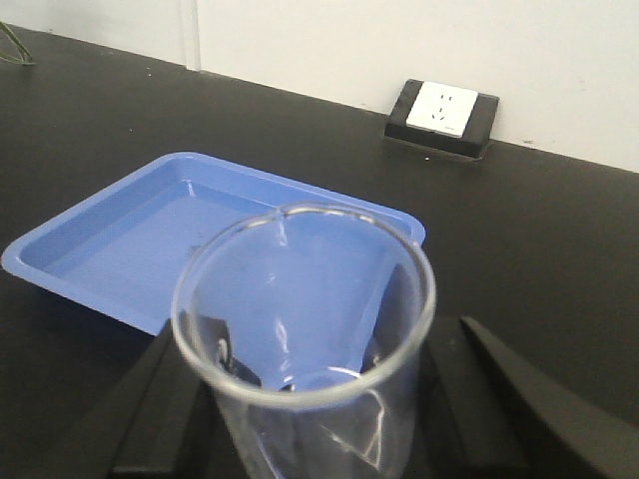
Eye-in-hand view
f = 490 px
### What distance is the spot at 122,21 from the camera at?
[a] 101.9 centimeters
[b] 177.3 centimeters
[a] 101.9 centimeters

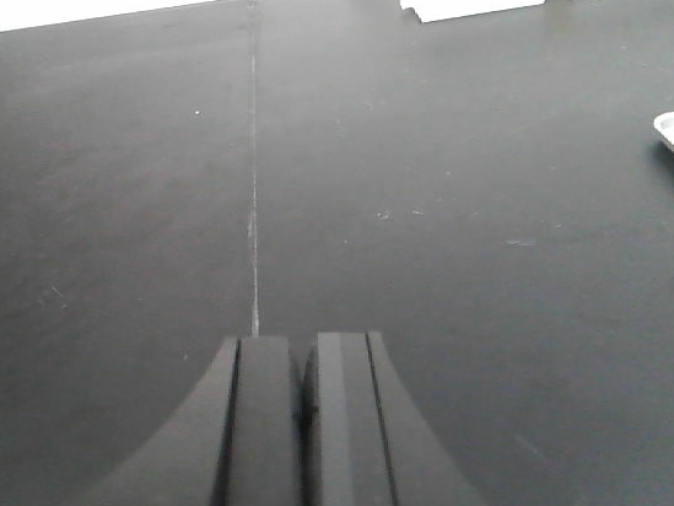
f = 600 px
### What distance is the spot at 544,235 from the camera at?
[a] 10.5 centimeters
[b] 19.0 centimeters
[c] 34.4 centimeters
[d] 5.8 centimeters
[c] 34.4 centimeters

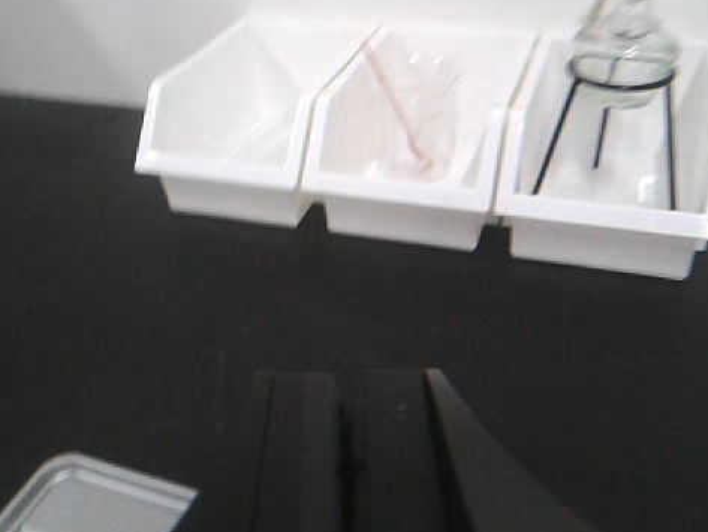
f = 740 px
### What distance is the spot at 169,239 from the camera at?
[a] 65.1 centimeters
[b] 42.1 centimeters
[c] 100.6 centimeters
[a] 65.1 centimeters

